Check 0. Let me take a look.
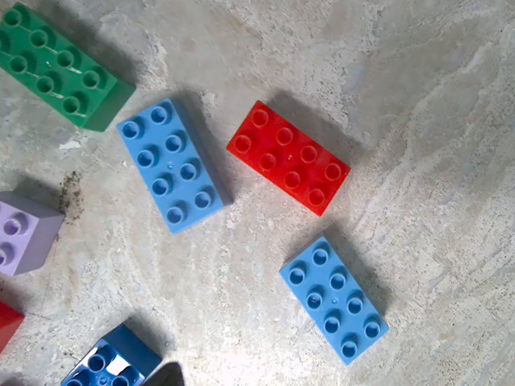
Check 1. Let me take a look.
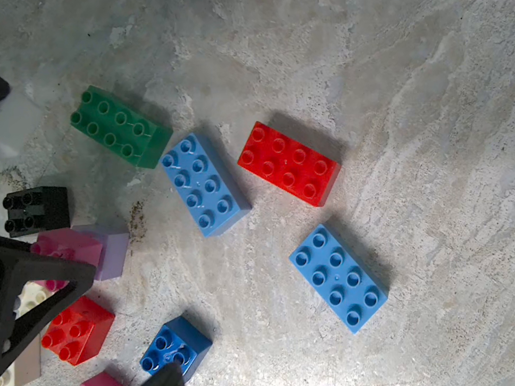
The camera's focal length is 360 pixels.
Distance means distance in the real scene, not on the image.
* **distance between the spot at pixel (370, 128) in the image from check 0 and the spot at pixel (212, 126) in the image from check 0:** 9.5 centimetres.
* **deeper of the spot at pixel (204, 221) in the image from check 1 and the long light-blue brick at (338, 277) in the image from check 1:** The spot at pixel (204, 221) in the image from check 1.
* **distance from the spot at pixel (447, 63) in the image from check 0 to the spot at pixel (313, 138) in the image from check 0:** 9.4 centimetres.
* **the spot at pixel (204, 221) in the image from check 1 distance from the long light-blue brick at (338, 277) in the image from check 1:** 9.7 centimetres.
